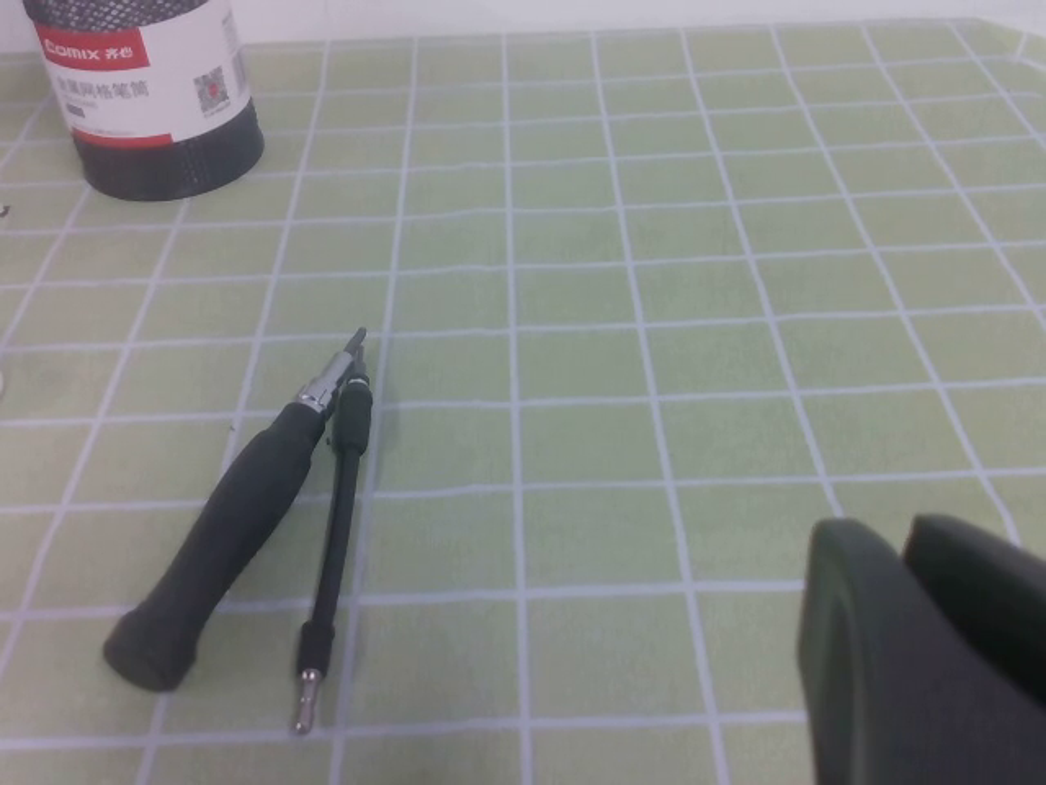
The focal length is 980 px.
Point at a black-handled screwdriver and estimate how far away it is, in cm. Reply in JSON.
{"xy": [151, 646], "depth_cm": 26.1}
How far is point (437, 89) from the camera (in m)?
0.527
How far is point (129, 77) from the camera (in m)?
0.402
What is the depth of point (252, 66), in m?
0.551
